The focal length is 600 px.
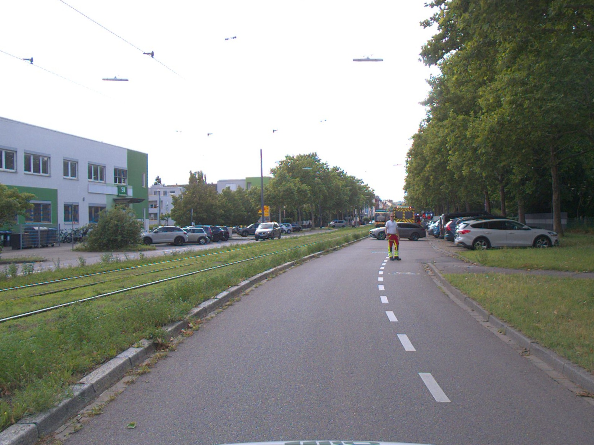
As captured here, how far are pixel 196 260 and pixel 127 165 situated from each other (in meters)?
43.0

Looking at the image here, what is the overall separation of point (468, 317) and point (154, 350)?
4783 mm

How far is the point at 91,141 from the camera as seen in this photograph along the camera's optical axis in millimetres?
57449

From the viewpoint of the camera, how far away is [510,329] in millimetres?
8032

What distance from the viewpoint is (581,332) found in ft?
23.5

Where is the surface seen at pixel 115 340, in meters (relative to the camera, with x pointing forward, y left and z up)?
(6.92, 2.09, -1.30)

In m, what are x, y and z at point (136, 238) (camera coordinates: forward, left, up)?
(40.75, 10.89, -1.03)

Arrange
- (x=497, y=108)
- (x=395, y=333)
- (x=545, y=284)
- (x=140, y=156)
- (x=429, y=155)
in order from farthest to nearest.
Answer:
(x=140, y=156) > (x=429, y=155) > (x=497, y=108) > (x=545, y=284) > (x=395, y=333)

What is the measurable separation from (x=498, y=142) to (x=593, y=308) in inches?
755

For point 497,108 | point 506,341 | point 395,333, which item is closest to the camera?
point 506,341

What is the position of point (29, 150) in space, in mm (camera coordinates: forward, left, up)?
(48100, 21450, 5528)

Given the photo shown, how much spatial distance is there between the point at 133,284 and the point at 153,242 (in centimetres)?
3354

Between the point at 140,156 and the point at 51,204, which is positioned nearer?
the point at 51,204

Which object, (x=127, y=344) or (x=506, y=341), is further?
(x=506, y=341)

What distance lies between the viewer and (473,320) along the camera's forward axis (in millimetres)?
8929

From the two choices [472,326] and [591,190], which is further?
[591,190]

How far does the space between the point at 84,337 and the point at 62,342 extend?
0.85 ft

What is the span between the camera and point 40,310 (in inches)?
436

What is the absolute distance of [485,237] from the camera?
27782mm

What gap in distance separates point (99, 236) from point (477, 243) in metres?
25.3

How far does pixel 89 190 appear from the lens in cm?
5681

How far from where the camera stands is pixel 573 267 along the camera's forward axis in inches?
631

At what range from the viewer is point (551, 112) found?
80.5ft
